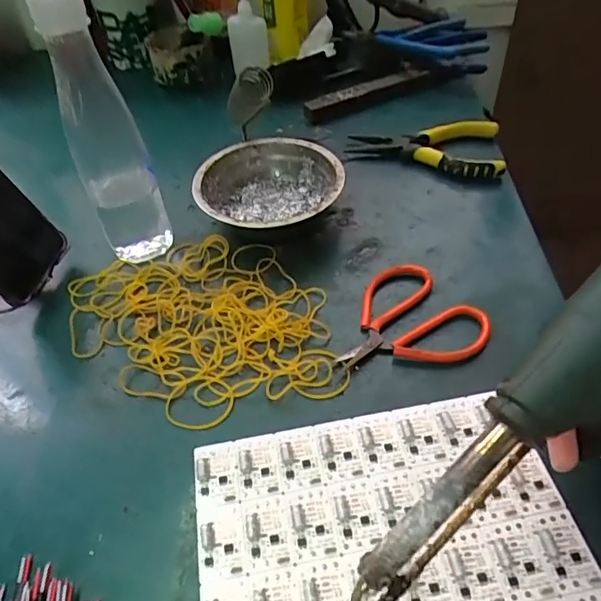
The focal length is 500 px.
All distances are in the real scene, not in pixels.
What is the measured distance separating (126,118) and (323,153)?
6.69 inches

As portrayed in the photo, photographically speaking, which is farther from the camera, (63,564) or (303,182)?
(303,182)

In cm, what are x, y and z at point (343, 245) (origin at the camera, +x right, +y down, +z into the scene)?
(3.8, -4.7, 43.5)

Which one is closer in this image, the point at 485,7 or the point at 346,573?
the point at 346,573

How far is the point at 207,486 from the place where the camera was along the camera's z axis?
0.291 meters

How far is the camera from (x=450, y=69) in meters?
0.538

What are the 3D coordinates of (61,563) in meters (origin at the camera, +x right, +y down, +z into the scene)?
(-0.132, 0.145, 0.264)

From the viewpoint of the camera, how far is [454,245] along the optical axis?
16.57 inches

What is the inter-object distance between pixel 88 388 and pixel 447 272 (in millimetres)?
286

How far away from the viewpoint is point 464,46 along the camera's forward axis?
543 millimetres

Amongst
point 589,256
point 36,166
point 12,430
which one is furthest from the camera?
point 589,256

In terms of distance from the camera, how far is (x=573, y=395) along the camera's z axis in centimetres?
18.7

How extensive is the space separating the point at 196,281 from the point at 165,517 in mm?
194

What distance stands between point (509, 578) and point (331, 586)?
92mm

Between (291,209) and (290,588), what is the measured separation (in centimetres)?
29.7

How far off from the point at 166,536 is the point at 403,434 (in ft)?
0.498

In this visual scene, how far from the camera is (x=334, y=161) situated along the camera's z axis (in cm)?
44.3

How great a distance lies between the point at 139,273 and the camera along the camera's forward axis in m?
0.417

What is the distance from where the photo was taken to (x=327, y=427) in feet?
1.038

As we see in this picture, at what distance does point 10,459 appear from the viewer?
309 millimetres

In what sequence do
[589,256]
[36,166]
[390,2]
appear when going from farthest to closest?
1. [589,256]
2. [390,2]
3. [36,166]

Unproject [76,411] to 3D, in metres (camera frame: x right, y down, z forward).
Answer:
(-0.152, 0.076, 0.333)

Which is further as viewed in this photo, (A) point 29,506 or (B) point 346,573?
(A) point 29,506
